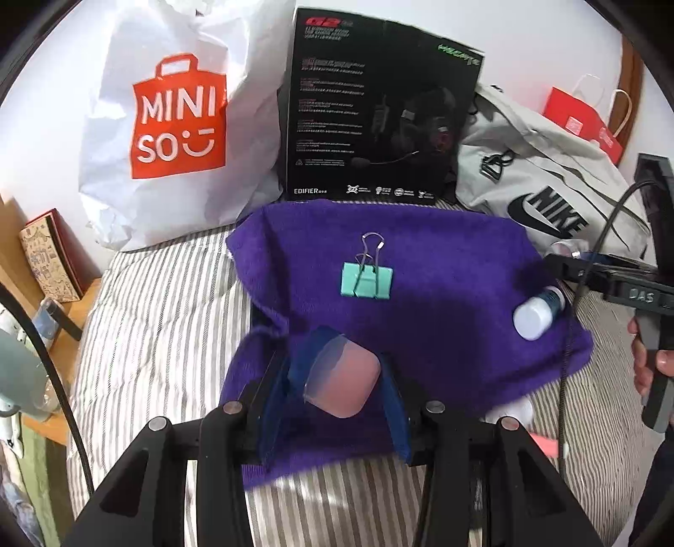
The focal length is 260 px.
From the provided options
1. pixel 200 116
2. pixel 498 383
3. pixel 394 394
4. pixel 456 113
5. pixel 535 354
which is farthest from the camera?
pixel 456 113

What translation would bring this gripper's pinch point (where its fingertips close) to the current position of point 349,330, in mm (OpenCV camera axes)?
(13, -5, 69)

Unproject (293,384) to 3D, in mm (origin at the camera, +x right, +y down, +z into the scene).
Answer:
(-17, 39, 103)

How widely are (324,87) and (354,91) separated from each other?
31 mm

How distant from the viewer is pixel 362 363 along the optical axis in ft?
0.36

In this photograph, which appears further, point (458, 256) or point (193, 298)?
point (458, 256)

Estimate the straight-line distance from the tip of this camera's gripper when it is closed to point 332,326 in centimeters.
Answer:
7.0

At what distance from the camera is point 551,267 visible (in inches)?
5.88

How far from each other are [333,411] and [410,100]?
293 millimetres

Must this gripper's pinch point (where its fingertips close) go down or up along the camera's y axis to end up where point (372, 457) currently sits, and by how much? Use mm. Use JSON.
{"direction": "down", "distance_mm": 76}

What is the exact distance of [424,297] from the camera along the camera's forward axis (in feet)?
0.75

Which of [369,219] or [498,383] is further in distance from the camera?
[369,219]

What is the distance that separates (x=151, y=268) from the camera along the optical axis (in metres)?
0.22

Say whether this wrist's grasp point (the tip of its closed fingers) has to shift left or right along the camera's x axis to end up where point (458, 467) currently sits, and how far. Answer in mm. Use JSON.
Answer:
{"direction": "right", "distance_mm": 32}

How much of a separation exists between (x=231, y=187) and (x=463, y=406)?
0.907 feet

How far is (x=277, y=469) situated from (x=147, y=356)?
13.8cm

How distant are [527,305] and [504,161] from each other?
20.3 centimetres

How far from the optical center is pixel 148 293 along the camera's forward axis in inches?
8.05

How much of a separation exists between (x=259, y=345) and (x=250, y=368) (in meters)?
0.02

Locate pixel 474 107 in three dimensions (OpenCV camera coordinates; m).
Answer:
(0.184, -0.242, 0.236)

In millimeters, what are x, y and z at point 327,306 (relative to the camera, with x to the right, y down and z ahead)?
(-5, 12, 211)

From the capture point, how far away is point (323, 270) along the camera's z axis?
233 mm

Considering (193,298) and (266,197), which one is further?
(266,197)

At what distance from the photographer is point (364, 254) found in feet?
0.82

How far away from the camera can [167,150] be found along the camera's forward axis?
15.1cm

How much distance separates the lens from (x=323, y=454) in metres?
0.14

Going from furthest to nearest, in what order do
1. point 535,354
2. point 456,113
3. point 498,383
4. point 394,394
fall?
1. point 456,113
2. point 535,354
3. point 498,383
4. point 394,394
